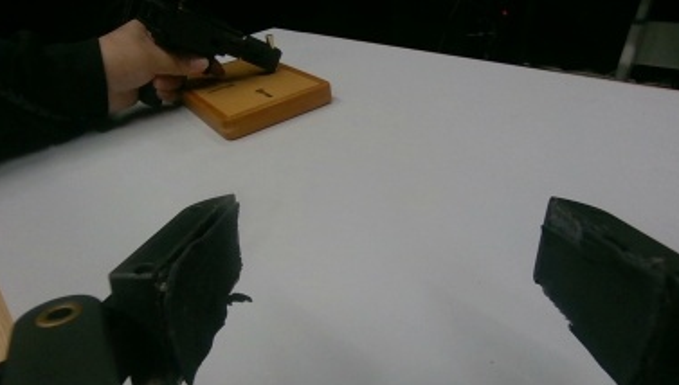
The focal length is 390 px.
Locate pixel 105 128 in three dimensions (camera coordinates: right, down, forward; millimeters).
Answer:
(-248, -68, 420)

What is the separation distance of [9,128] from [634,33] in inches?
69.79

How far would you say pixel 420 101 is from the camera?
1.306ft

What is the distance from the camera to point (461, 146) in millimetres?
317

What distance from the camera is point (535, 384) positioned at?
157 mm

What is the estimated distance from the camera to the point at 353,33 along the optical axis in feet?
5.098

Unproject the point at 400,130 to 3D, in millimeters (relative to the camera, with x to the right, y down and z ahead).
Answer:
(55, -56, 351)

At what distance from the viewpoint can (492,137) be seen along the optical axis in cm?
32.5

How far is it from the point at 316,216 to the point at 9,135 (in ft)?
1.049

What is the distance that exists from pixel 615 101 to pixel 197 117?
1.347 ft

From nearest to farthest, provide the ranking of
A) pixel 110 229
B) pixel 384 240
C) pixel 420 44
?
pixel 384 240 → pixel 110 229 → pixel 420 44

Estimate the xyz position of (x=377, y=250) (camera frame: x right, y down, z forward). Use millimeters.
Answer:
(22, 35, 230)

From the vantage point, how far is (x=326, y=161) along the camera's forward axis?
321 millimetres

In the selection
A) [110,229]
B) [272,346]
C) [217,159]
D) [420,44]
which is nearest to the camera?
[272,346]

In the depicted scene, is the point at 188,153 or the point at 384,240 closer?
the point at 384,240

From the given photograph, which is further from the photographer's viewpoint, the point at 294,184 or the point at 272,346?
the point at 294,184

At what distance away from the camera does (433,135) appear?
33.7 centimetres

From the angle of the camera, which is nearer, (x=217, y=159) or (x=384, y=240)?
(x=384, y=240)

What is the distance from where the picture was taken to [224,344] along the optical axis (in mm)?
188

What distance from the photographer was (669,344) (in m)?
0.063

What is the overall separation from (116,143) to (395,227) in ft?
0.980

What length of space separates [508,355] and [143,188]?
28.3 cm

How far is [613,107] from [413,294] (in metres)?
0.288
